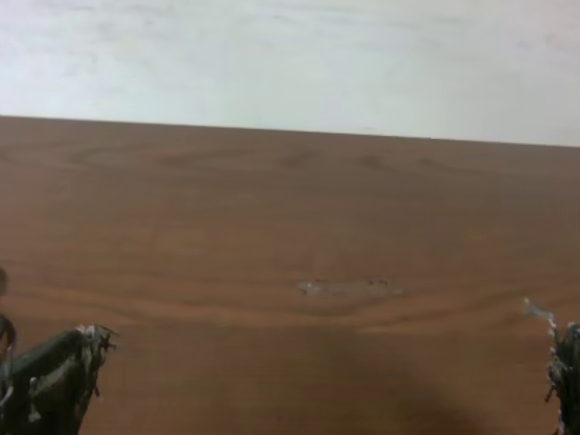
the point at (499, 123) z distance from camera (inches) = 23.6
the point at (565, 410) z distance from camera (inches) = 3.5
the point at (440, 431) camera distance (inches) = 10.2
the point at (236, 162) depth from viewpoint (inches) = 20.9
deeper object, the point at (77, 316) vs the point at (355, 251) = point at (355, 251)
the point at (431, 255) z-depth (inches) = 15.6
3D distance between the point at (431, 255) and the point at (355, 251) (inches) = 2.6
